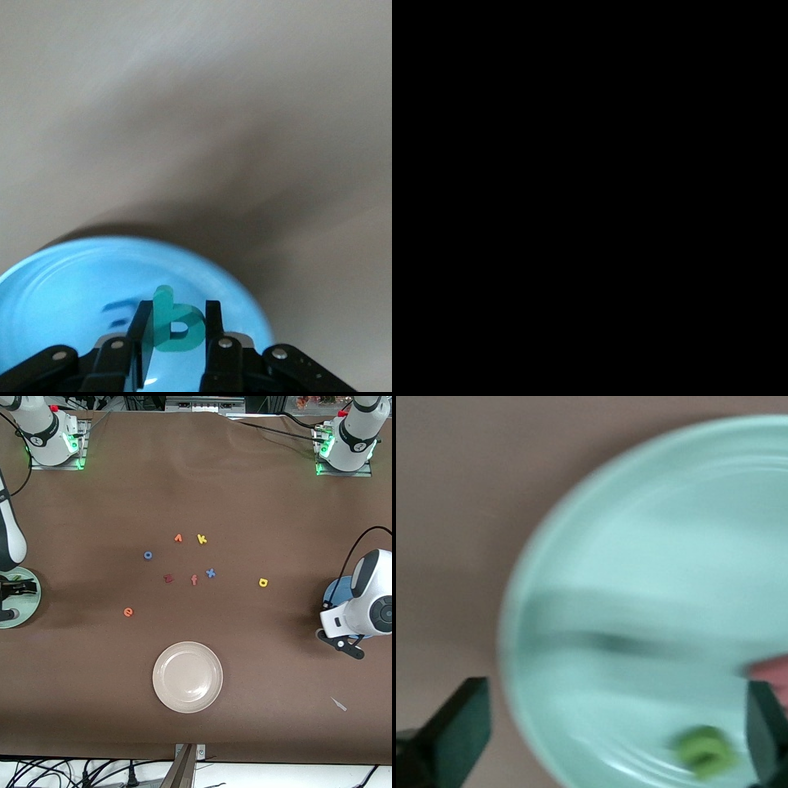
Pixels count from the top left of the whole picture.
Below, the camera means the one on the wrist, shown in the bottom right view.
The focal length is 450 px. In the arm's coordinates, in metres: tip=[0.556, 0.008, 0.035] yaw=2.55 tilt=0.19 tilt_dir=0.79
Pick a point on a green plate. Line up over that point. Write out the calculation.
Green plate: at (766, 515)
Where the gripper would land: (629, 643)
Gap right in the picture ≈ 0.055 m
Gap up in the picture ≈ 0.058 m
Picture right, in the arm's axes = (cos(yaw), sin(yaw)) = (cos(2.55), sin(2.55)) = (-0.830, 0.558)
Picture up, in the arm's axes = (-sin(yaw), cos(yaw)) = (-0.558, -0.830)
Move = gap right × picture right + gap up × picture up = 0.055 × (-0.830, 0.558) + 0.058 × (-0.558, -0.830) = (-0.078, -0.017) m
New position = tip + move = (0.556, 0.008) + (-0.078, -0.017) = (0.478, -0.009) m
Length of the move = √((-0.078)² + (-0.017)²) = 0.080 m
Already lined up (within 0.02 m)? 0.080 ≥ 0.02, so no
